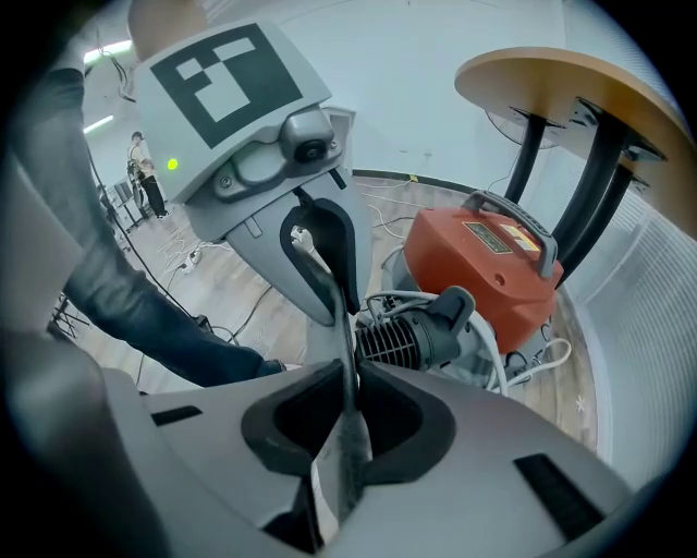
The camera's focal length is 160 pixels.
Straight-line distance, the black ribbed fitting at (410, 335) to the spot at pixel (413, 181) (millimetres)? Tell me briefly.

2048 mm

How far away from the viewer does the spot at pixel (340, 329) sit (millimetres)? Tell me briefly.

Close to 121 mm.

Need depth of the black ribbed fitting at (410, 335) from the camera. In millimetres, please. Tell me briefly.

I'd estimate 131 mm.

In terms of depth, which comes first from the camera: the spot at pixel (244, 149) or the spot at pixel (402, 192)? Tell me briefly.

The spot at pixel (244, 149), I think.

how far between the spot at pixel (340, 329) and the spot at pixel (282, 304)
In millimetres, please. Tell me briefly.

Approximately 574 mm.

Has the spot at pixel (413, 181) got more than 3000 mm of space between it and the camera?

no

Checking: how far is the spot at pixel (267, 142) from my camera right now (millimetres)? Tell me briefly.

Roughly 79 mm.

